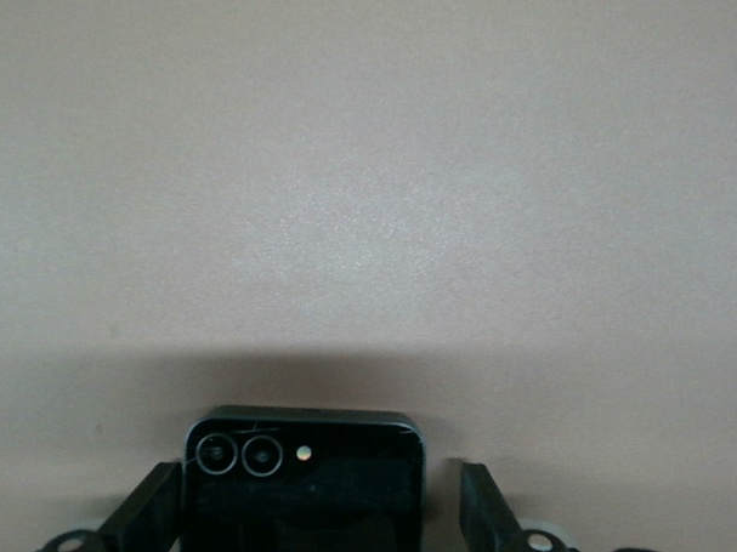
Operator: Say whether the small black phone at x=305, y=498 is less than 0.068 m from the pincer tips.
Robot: yes
